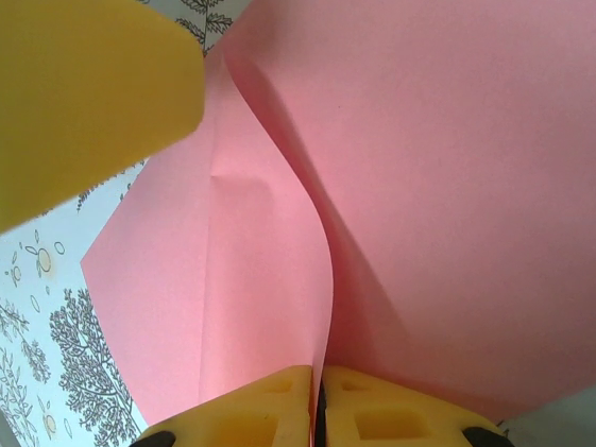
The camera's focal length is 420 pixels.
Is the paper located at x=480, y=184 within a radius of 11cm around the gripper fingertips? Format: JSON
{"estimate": true}
